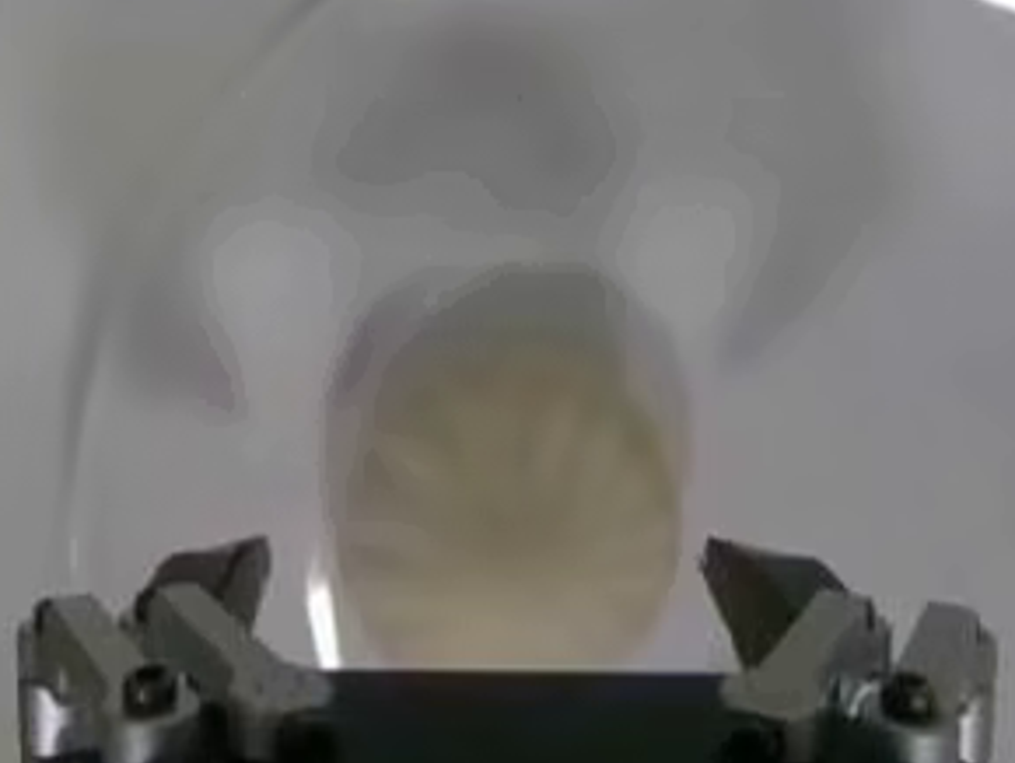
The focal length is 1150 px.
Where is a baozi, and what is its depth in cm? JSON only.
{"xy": [512, 467], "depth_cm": 27.1}
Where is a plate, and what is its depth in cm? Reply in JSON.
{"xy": [988, 271], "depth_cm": 28.0}
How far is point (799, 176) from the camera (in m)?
0.28
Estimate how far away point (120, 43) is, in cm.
26.7
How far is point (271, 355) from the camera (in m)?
0.27
